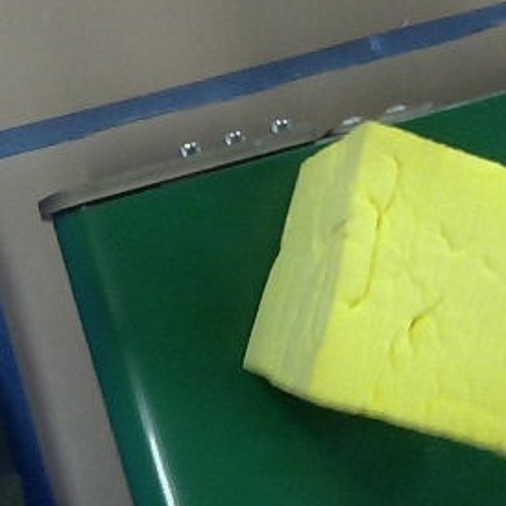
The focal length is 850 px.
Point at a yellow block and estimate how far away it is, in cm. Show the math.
Pixel: (425, 292)
Opposite edges: (390, 421), (470, 155)
Span in the image = sqrt((470 - 390)^2 + (421 - 155)^2) = 278 px
Real span: about 6.5 cm
Distance from the camera = focal length * real span / span in the image = 850 * 6.5 / 278 = 19.9 cm
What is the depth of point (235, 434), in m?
0.24
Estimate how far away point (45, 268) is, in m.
0.30
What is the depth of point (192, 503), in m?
0.23
